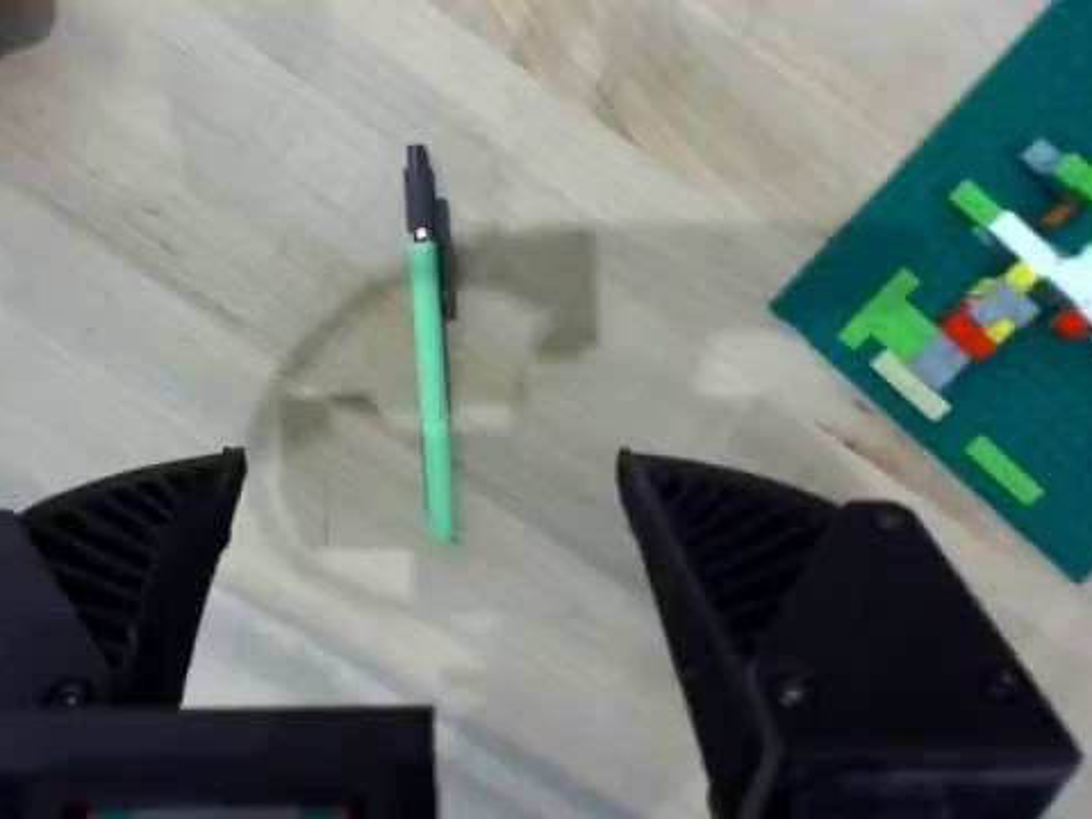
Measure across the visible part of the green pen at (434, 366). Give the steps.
Physical span ≈ 14.5 cm
Endpoints: (425, 148), (442, 541)
Apparent span = √((442 - 425)² + (541 - 148)²) = 393 px
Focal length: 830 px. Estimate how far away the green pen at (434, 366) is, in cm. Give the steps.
Distance from the camera = focal length × physical span / apparent span = 830 × 14.5 / 393 = 30.6 cm
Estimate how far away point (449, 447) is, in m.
0.313
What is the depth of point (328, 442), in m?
0.319
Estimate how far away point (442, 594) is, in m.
0.328
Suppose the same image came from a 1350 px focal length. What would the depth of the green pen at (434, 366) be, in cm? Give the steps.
Distance from the camera = focal length × physical span / apparent span = 1350 × 14.5 / 393 = 49.8 cm
